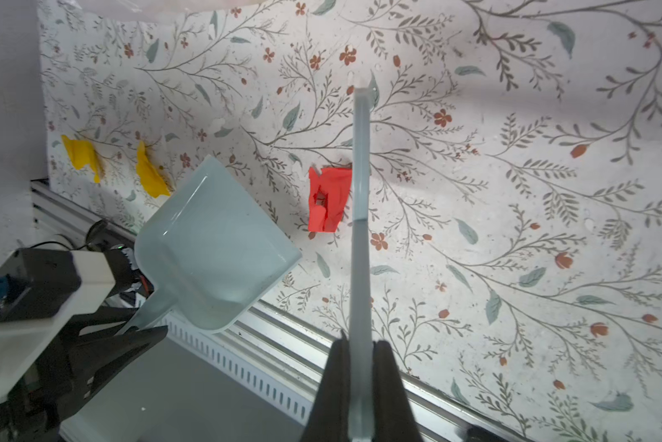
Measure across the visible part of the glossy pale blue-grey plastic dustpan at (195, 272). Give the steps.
Real size ≈ 12.3 cm
Endpoints: (147, 220), (236, 317)
Apparent size = √((236 − 147)² + (317 − 220)²) = 132 px
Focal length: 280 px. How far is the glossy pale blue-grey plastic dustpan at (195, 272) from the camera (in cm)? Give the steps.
Distance from the camera = focal length × real size ÷ apparent size = 280 × 12.3 ÷ 132 = 26.1 cm
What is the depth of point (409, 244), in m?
0.268
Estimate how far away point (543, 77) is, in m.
0.209
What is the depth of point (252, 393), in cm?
38.5
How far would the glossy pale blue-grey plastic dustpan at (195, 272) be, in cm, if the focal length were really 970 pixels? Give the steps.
Distance from the camera = focal length × real size ÷ apparent size = 970 × 12.3 ÷ 132 = 90.4 cm
